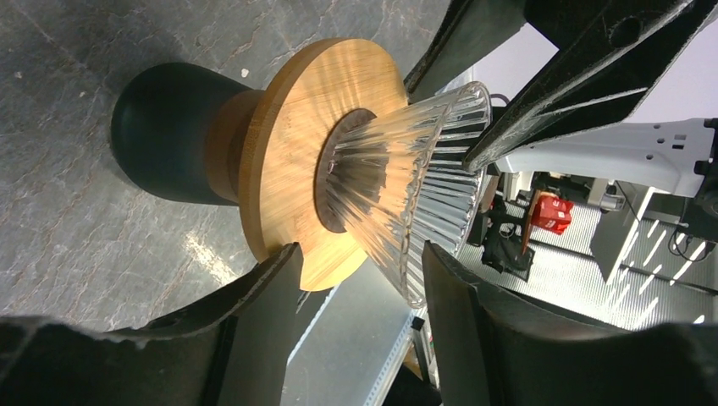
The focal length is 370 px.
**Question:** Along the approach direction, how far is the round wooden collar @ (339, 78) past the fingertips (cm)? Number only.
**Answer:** 5.5

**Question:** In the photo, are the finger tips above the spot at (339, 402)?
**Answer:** yes

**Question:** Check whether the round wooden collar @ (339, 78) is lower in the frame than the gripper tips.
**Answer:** no

